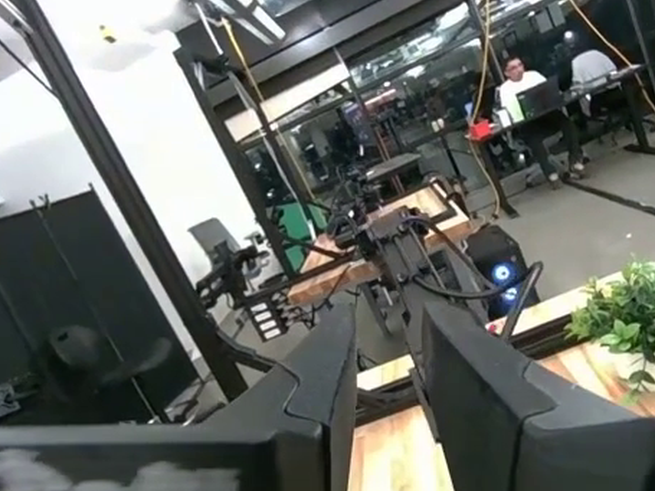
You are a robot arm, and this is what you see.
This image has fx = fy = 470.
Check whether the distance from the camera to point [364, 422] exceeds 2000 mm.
No.
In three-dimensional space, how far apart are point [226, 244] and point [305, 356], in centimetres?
212.7 cm.
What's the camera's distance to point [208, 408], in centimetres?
319.9 cm.
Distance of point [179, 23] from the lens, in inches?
197.3 in.
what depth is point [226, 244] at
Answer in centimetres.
215.7 cm.
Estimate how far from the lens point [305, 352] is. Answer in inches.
3.2 in.
